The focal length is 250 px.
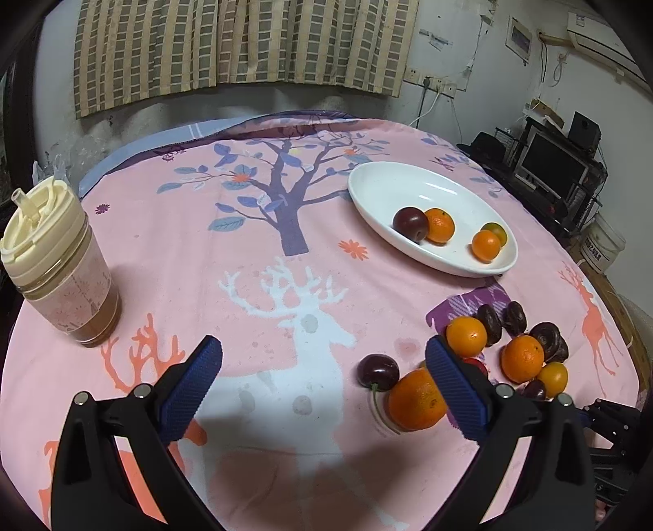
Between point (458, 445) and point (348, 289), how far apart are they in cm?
16.2

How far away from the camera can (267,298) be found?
0.205 meters

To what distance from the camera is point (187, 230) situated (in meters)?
0.247

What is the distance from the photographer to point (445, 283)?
245mm

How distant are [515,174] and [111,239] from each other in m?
1.539

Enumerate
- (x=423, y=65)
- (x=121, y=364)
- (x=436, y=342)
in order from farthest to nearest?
(x=423, y=65) > (x=121, y=364) > (x=436, y=342)

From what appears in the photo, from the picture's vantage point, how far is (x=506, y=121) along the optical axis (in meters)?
1.063

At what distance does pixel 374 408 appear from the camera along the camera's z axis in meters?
0.152

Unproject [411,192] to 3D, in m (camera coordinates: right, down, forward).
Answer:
(0.141, -0.122, 0.373)

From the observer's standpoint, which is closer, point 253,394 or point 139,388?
point 139,388

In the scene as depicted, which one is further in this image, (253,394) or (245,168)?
(245,168)

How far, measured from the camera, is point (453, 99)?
1003 millimetres

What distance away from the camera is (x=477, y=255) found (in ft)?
0.878

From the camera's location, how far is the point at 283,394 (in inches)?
5.96

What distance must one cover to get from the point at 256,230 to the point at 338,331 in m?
0.140

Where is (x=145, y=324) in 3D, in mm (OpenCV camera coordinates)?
(-144, 45, 164)

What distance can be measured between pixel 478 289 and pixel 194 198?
0.366 meters

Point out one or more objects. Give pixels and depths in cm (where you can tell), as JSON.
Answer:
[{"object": "lidded drink cup", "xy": [57, 261]}, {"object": "pink deer-print tablecloth", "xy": [286, 253], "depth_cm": 24.4}]
